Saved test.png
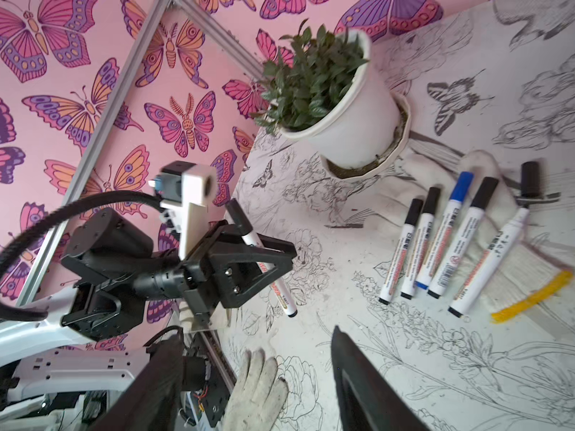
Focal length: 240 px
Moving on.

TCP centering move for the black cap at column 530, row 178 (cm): right by 28, up by 0
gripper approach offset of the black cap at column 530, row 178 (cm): 18
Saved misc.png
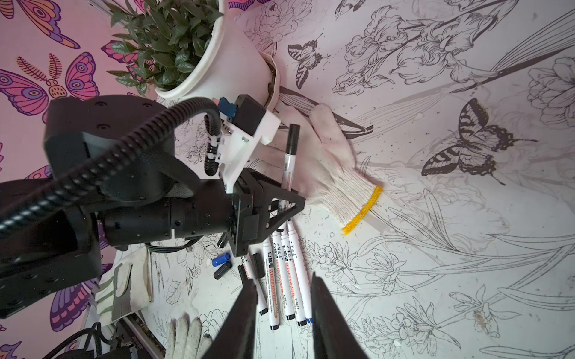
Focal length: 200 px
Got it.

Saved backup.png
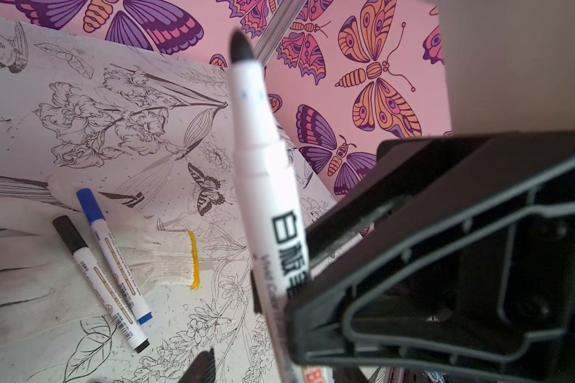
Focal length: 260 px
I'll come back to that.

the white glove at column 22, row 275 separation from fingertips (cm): 23
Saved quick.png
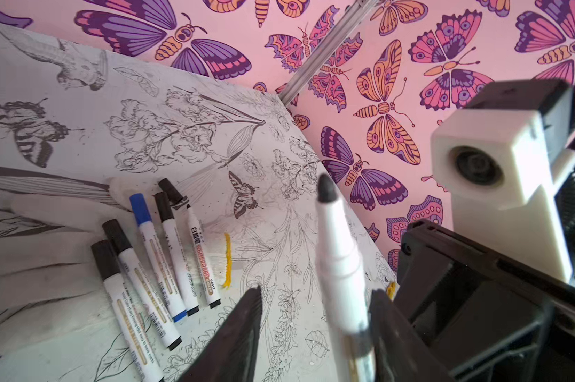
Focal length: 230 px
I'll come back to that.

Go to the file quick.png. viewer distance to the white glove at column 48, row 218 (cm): 22
